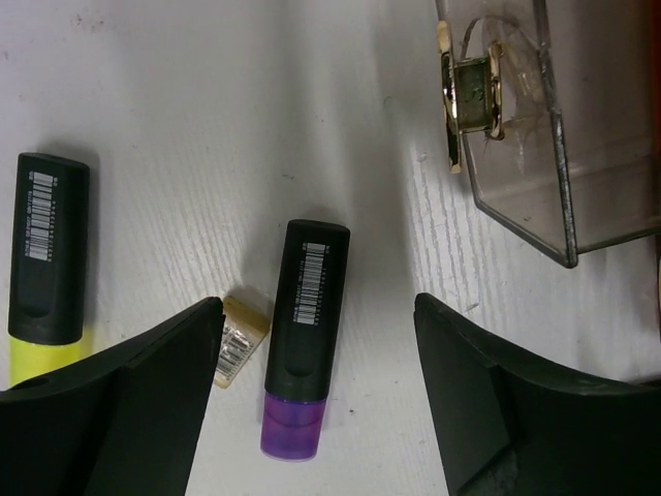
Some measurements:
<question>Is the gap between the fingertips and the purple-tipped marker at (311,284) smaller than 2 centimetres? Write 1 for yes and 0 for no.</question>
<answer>1</answer>
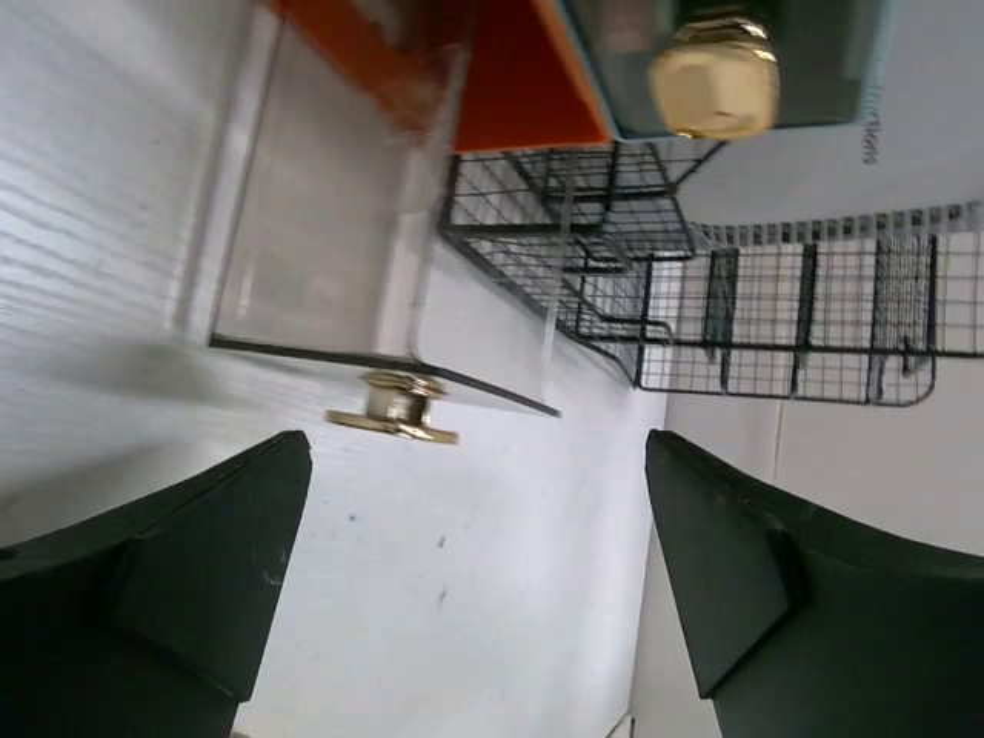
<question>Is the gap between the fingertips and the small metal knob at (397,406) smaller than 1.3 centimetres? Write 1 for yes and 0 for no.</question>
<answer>0</answer>
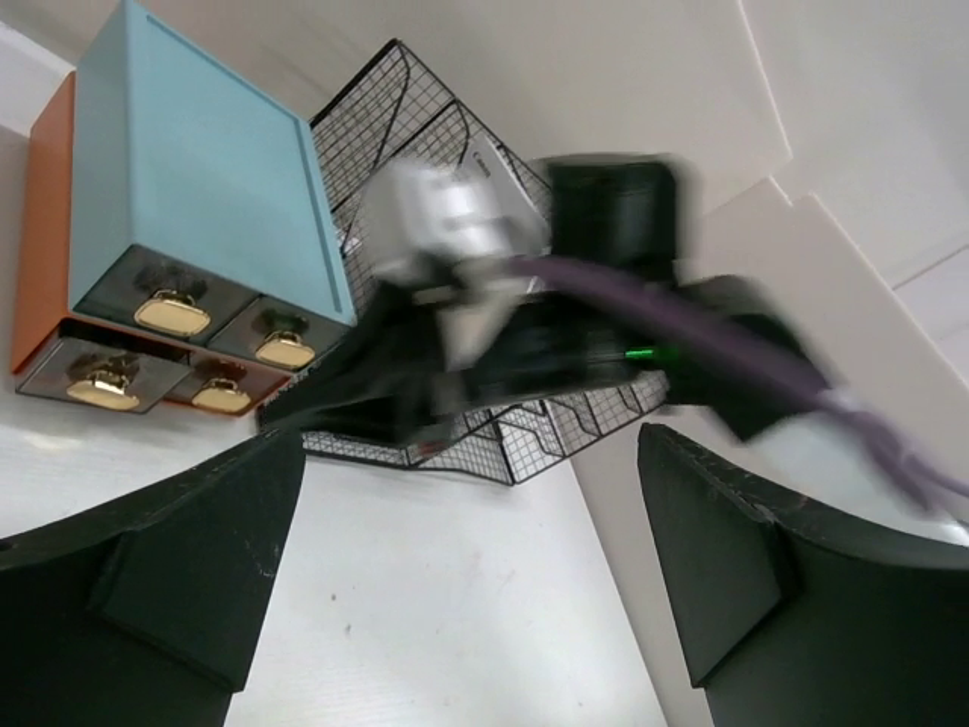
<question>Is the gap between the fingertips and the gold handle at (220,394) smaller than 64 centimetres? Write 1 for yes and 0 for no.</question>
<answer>1</answer>
